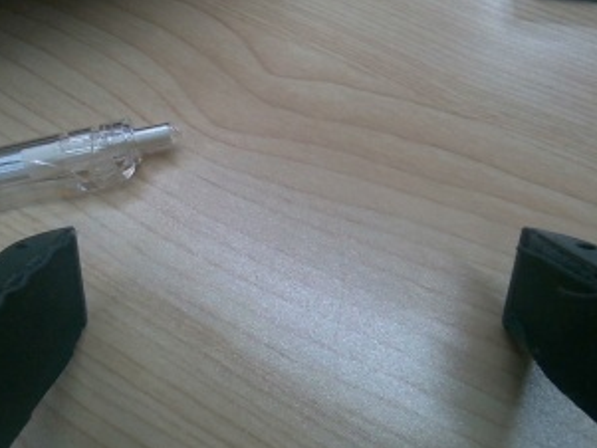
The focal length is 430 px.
> From where this photo was taken, how far away is point (582, 314) in meters? Reply in plain English.
Its depth is about 0.072 m.
> From where this photo was taken, how far away is point (12, 66) in meters? Reply in plain English.
Its depth is about 0.122 m.
> From where this photo was taken, how far away is point (203, 417) in meters? Reply in plain English.
Its depth is about 0.087 m.
> From where this photo was taken, how far away is point (383, 254) in meters? Reply in plain English.
Its depth is about 0.106 m.
> From where this photo was taken, how far away is point (352, 387) in meters? Reply in plain English.
Its depth is about 0.092 m.
